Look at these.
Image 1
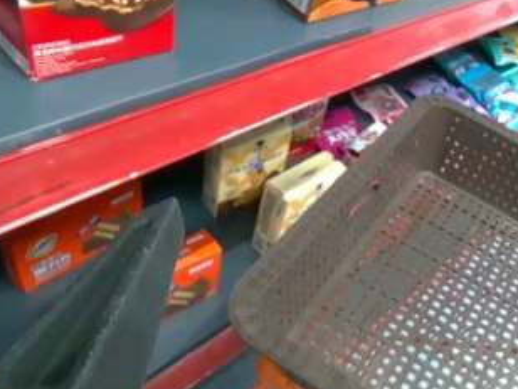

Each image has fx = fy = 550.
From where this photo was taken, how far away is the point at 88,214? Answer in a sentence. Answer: From the viewpoint of this photo, the point at 88,214 is 73.3 centimeters away.
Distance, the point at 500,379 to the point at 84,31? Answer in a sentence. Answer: The Euclidean distance from the point at 500,379 to the point at 84,31 measures 39.1 centimeters.
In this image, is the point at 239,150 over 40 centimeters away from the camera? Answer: Yes.
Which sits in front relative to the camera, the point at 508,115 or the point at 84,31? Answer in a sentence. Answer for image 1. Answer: Looking at the point at 508,115 and the point at 84,31, what sits nearer the lens is the point at 84,31.
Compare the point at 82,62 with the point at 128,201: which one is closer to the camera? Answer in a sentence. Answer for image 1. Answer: Checking the point at 82,62 against the point at 128,201, the one with less depth is the point at 82,62.
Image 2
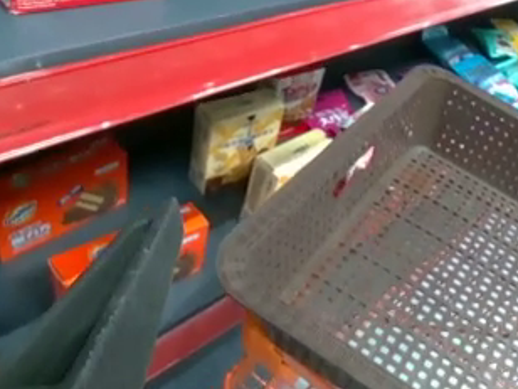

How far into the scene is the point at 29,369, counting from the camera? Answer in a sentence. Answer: The distance between the lens and the point at 29,369 is 8.2 centimeters.
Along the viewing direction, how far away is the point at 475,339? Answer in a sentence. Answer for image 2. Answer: The distance from the camera to the point at 475,339 is 41.2 centimeters.
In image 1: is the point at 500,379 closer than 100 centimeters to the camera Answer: Yes.
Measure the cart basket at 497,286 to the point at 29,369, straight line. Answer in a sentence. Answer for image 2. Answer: The segment joining the cart basket at 497,286 and the point at 29,369 has a length of 44.0 centimeters.
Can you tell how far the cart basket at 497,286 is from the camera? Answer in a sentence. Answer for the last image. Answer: The distance between the lens and the cart basket at 497,286 is 44.7 centimeters.
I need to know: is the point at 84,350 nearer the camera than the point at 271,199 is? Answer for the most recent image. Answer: Yes.
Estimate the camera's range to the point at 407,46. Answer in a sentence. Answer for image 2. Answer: In camera coordinates, the point at 407,46 has a depth of 121.1 centimeters.
